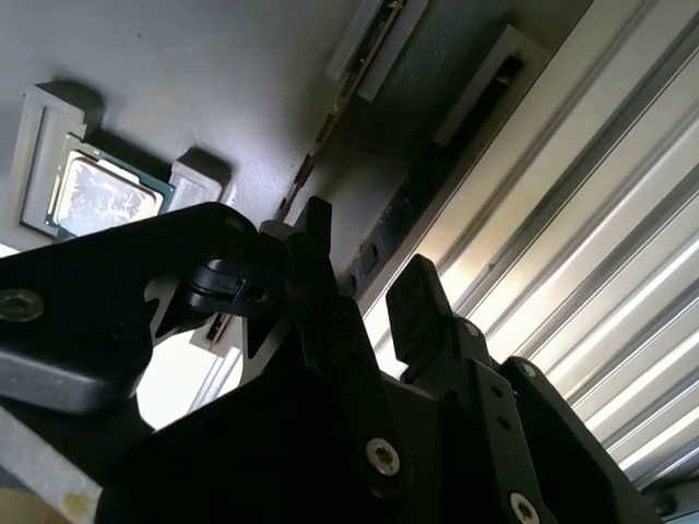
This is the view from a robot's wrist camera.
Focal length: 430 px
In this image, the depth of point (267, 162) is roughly 15 cm.
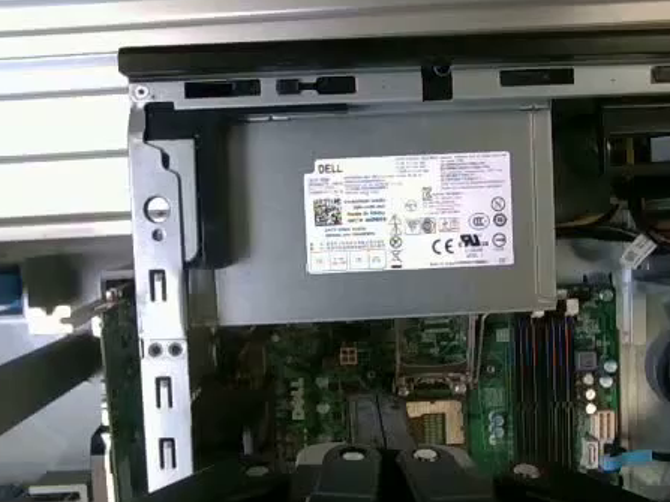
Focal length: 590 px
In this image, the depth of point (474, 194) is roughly 22 cm.
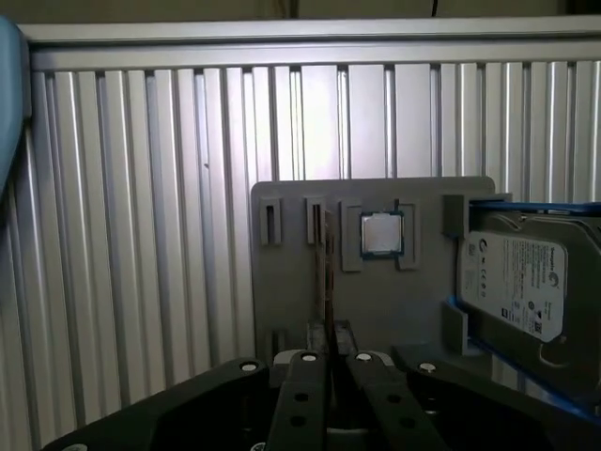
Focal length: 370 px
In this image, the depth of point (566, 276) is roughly 19 cm.
